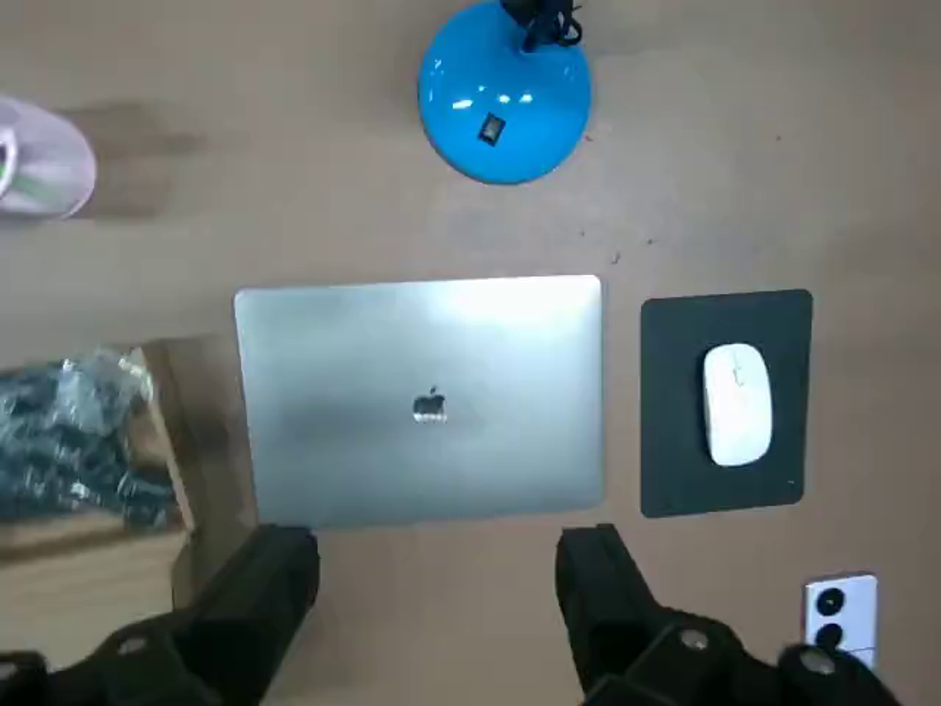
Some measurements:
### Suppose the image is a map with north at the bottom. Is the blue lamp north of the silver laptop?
No

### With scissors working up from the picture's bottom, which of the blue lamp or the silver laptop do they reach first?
The silver laptop

